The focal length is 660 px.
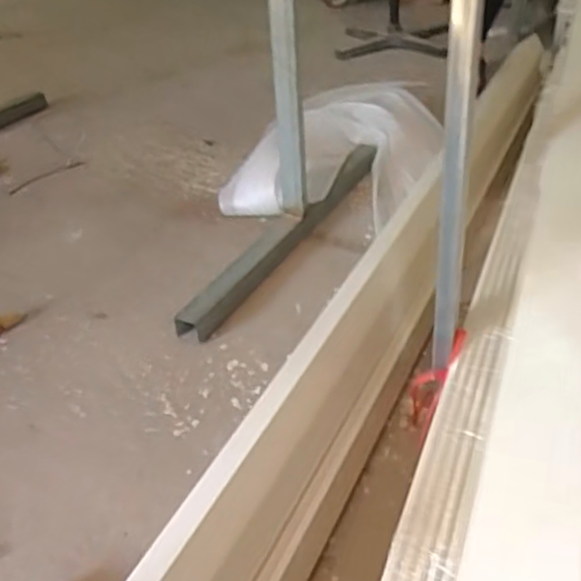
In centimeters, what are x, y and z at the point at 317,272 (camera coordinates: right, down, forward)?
(5.4, -3.6, 130.4)

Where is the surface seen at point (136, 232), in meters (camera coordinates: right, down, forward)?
(-0.331, -0.126, 1.446)

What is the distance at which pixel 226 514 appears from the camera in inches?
26.59

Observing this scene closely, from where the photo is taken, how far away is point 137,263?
1.345 metres

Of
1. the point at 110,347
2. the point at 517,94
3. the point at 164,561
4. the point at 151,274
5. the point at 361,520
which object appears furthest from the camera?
the point at 517,94

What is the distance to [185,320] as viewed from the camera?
115.2 centimetres

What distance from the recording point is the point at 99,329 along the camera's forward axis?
3.999 feet

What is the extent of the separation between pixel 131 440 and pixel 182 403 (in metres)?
0.097

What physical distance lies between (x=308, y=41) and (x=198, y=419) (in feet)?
5.349

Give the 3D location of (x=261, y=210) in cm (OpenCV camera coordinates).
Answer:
(-6.3, -17.7, 146.7)

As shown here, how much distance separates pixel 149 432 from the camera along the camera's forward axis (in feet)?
3.355

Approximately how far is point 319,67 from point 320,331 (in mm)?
1552

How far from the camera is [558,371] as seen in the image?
41.0 centimetres

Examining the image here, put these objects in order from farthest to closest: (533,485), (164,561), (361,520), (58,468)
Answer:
1. (58,468)
2. (361,520)
3. (164,561)
4. (533,485)

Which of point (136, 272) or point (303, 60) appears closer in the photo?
point (136, 272)

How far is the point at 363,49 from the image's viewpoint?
2.245 metres

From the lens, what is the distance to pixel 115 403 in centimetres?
108.0

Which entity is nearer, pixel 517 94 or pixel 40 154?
pixel 517 94

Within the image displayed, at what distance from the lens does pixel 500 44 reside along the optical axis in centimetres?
217.2

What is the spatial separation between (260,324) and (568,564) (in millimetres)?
917

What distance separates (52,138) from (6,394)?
95.4cm

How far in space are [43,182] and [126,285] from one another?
1.839 ft

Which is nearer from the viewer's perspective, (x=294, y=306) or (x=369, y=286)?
(x=369, y=286)
